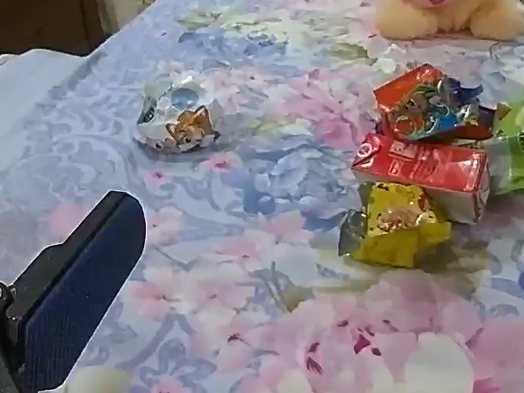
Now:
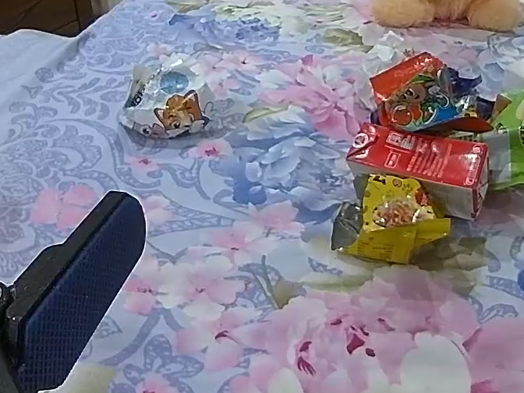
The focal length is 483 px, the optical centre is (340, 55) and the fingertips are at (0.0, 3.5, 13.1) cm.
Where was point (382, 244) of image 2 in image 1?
[387, 248]
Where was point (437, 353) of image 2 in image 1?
[440, 352]
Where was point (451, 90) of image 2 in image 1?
[453, 100]
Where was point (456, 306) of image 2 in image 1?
[459, 306]
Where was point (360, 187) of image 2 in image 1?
[365, 195]
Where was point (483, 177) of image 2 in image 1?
[483, 182]
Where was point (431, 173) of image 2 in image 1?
[433, 180]
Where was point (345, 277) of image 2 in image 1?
[351, 281]
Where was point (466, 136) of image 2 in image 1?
[467, 144]
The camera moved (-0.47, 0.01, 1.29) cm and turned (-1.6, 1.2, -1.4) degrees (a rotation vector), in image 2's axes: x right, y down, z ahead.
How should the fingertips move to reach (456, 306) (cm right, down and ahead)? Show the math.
Match in image 1: (459, 306)
Lens distortion: noticeable, but triangulation still works here
With the camera's turn undone = (459, 306) rotated by (1.6, -1.2, 1.4) degrees = (441, 291)
Parallax in x = 441 - 456 = -15 px
Pixels from centre = 441 - 340 = 101 px
Depth = (focal length × move right - pixels from centre × move ahead) / parallax = (483 × (-0.47) - 101 × 1.29) / (-15) = (-227.01 - 130.29) / (-15) = -357.3 / (-15) = 23.8 cm
Right of the camera ≈ 6.5 cm
Down from the camera ≈ 14.0 cm
Offset = (right, down, depth) - fingertips = (6.5, 14.0, 23.8) - (0.0, 3.5, 13.1) = (6.5, 10.5, 10.7) cm
Would closing now pinch that exact spot? no
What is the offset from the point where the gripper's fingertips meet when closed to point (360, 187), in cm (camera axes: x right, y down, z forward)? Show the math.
Match in image 1: (365, 195)
Lens distortion: small
With the camera's turn undone = (365, 195) rotated by (1.6, -1.2, 1.4) degrees = (351, 181)
Parallax in x = 351 - 360 = -9 px, too small to triangulate
Estimated depth ≈ 28.6 cm
Right of the camera ≈ 1.2 cm
Down from the camera ≈ 8.0 cm
Offset = (right, down, depth) - fingertips = (1.2, 8.0, 28.6) - (0.0, 3.5, 13.1) = (1.2, 4.5, 15.5) cm
Would closing now pinch that exact spot? no
